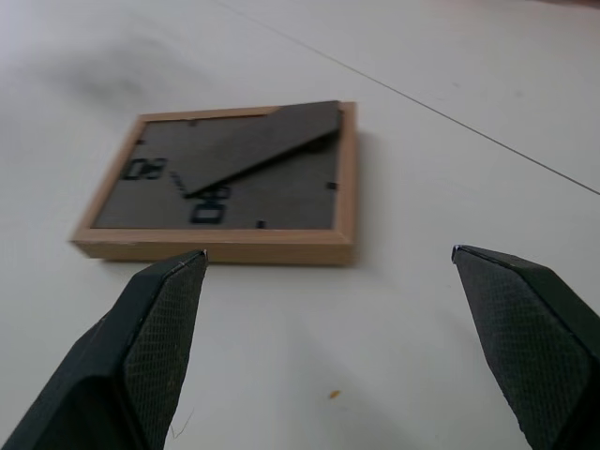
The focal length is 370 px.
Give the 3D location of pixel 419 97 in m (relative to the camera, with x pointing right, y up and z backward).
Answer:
(0.092, 0.094, -0.274)

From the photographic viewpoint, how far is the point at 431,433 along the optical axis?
13.0 cm

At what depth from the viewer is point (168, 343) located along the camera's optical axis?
0.073m

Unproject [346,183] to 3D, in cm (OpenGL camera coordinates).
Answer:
(2.8, 2.2, -20.2)

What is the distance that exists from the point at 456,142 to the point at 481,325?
181 millimetres

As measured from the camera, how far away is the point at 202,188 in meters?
0.218

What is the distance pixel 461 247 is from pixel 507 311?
26 millimetres

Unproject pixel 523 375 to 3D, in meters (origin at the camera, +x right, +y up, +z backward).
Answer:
(0.044, -0.029, -0.071)

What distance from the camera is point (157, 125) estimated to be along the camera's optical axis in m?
0.271

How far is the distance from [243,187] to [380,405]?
132 millimetres

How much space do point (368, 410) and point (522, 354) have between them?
88mm

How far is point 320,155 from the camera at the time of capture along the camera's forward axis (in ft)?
0.722

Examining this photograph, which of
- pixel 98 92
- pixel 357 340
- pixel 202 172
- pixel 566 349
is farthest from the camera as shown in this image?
pixel 98 92

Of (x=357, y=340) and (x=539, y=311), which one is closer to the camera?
(x=539, y=311)

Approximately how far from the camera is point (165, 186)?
9.01 inches

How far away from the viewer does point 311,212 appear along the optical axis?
194mm

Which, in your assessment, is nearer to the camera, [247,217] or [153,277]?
[153,277]

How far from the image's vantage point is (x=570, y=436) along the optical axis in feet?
0.198

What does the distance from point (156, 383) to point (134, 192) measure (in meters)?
0.187

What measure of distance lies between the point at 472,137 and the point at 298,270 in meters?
0.147

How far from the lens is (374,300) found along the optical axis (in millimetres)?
177

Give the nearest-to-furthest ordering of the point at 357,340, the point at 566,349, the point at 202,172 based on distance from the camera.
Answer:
1. the point at 566,349
2. the point at 357,340
3. the point at 202,172

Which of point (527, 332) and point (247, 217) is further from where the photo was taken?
point (247, 217)
